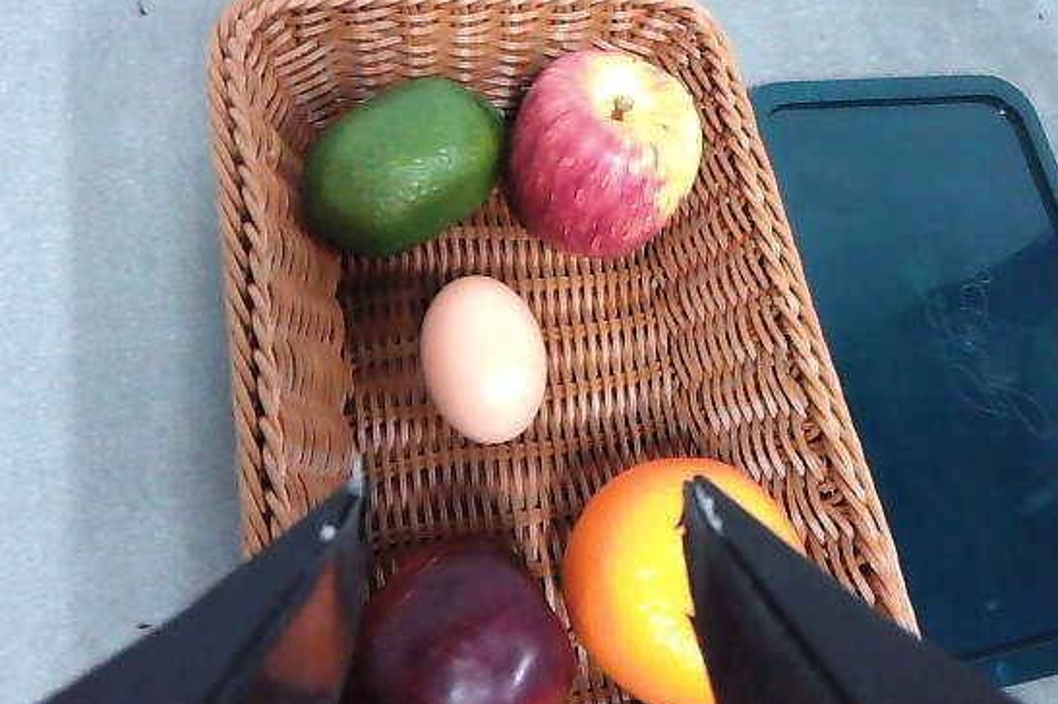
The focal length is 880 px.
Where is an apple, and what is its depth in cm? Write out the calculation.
Position in the image: (608, 140)
Opposite edges: (557, 244), (647, 64)
Apparent span = √((647 − 557)² + (244 − 64)²) = 201 px
Physical span ≈ 7.4 cm
Distance = focal length × physical span / apparent span = 880 × 7.4 / 201 = 32.4 cm
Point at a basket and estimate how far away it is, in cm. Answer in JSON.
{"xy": [685, 345], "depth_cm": 34.9}
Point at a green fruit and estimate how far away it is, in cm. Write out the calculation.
Position in the image: (409, 161)
Opposite edges: (305, 215), (501, 117)
Apparent span = √((501 − 305)² + (215 − 117)²) = 219 px
Physical span ≈ 8.0 cm
Distance = focal length × physical span / apparent span = 880 × 8.0 / 219 = 32.1 cm
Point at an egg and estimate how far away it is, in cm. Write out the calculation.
Position in the image: (482, 345)
Opposite edges: (467, 276), (500, 441)
Apparent span = √((500 − 467)² + (441 − 276)²) = 168 px
Physical span ≈ 5.9 cm
Distance = focal length × physical span / apparent span = 880 × 5.9 / 168 = 30.9 cm
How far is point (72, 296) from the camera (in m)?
0.33
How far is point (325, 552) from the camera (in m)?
0.10
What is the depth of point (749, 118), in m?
0.34
